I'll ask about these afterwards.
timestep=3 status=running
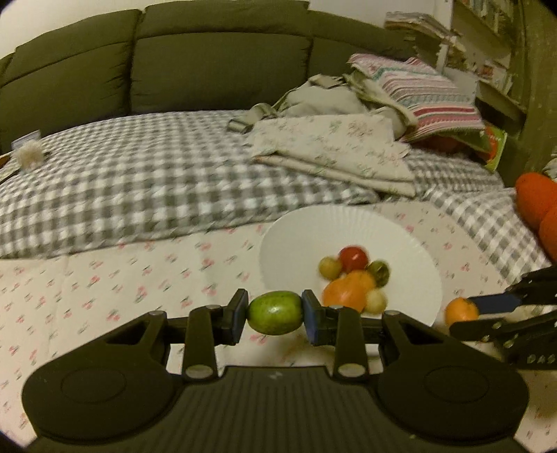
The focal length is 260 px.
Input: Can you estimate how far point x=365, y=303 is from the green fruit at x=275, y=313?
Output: 13.2 centimetres
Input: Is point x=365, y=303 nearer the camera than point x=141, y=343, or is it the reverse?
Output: point x=141, y=343
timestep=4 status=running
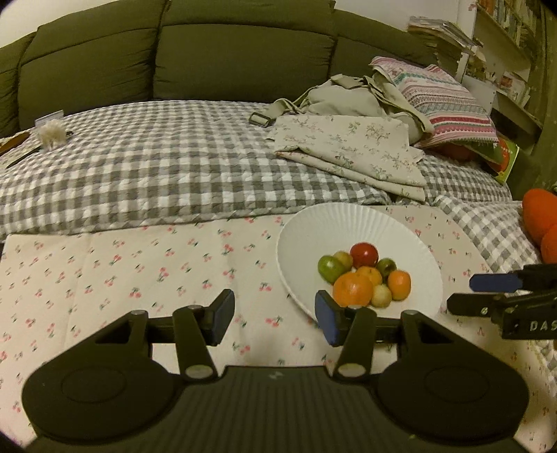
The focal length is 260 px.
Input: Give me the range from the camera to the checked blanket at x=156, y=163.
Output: 34.9 centimetres
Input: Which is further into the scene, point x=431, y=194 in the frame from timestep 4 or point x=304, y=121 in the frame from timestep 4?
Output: point x=304, y=121 in the frame from timestep 4
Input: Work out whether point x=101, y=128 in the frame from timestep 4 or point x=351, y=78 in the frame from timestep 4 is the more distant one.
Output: point x=351, y=78 in the frame from timestep 4
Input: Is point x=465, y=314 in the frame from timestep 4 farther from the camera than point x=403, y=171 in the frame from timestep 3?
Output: no
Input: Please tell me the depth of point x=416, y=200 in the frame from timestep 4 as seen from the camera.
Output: 43.2 centimetres
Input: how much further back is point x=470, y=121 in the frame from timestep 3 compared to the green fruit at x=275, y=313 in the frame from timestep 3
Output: 34.8 centimetres
